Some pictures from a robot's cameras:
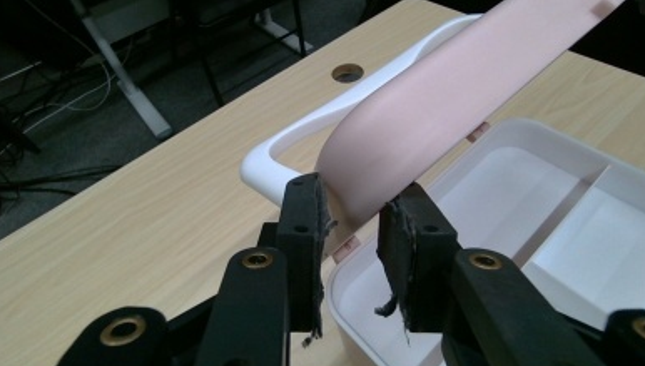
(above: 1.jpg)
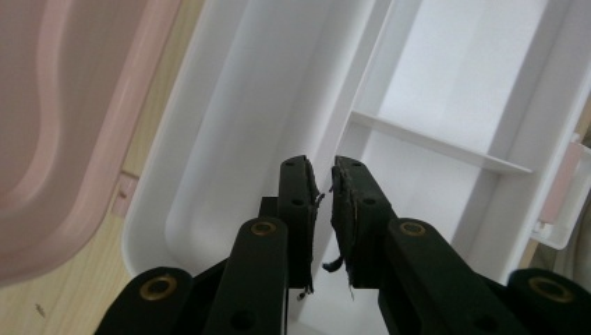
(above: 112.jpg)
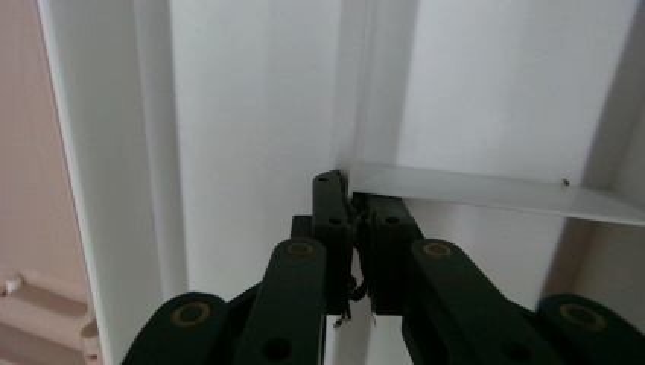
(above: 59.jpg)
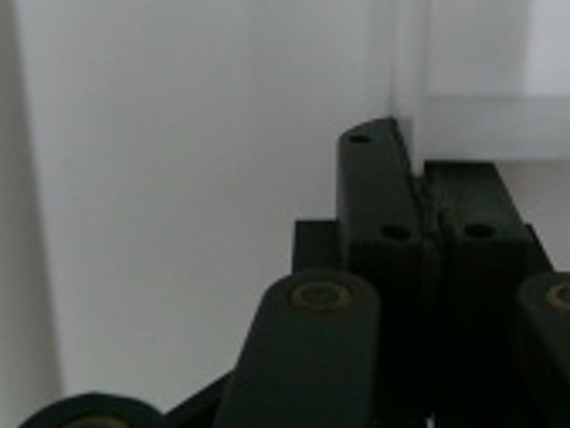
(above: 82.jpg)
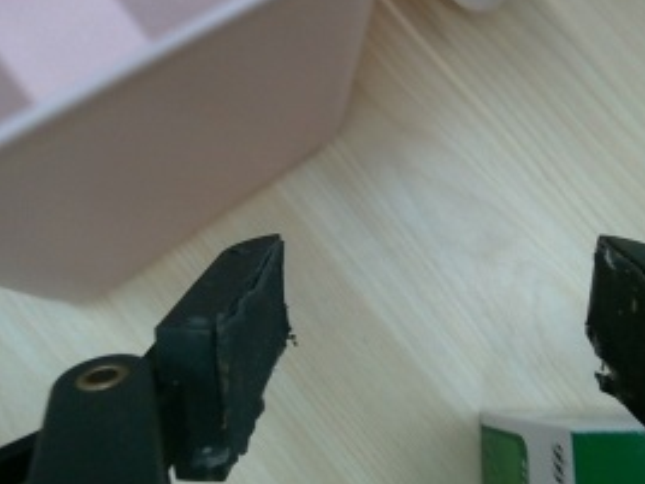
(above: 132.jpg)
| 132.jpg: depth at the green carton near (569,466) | 145 mm |
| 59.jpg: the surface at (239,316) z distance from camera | 61 mm |
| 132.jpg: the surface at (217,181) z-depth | 194 mm |
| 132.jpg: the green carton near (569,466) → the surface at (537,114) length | 177 mm |
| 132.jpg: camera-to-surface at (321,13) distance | 135 mm |
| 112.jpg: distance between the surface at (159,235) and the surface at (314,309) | 89 mm |
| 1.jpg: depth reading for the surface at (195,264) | 385 mm |
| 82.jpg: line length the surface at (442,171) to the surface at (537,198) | 59 mm |
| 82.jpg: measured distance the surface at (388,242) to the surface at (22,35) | 106 mm |
